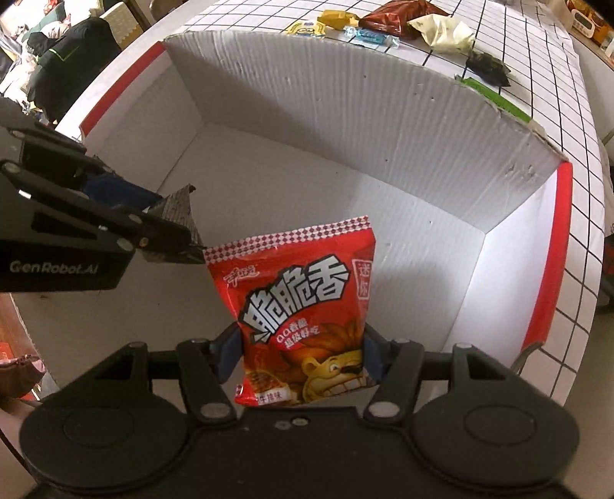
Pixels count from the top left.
Tell me how far into the scene the red snack bag at x=307, y=307 sits, measured from the camera. Use cm.
13.1
Tell me how far into the scene point x=100, y=157 sits, measured from the camera. Use cm.
15.9
What is the distance between the camera and point x=392, y=479? Use cm.
3.7
Point x=168, y=99 and the red snack bag at x=307, y=307: distance? Use cm.
19.6
Estimate the extra distance from the camera to point x=338, y=349 compared with point x=291, y=489. Use cm.
9.0
Give me the range from the camera to point x=295, y=322. Use cm.
13.1
How far away does point x=242, y=256 sit from the point where this was shot? Use cm.
14.3
What distance separates point x=168, y=99 from the camera? Use cm.
18.6
